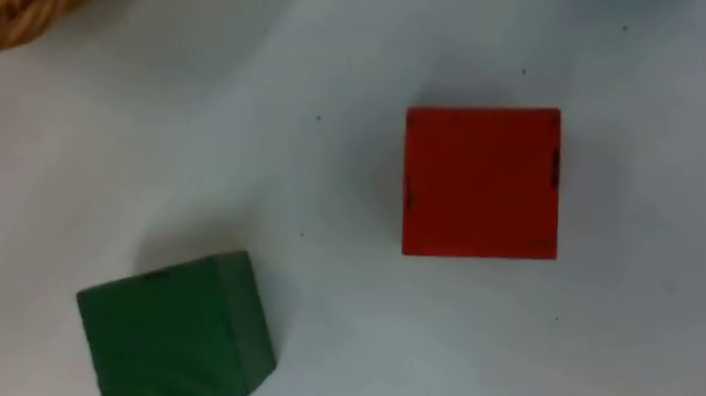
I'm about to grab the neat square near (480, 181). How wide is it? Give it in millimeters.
49

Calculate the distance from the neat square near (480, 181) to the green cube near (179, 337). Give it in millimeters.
112

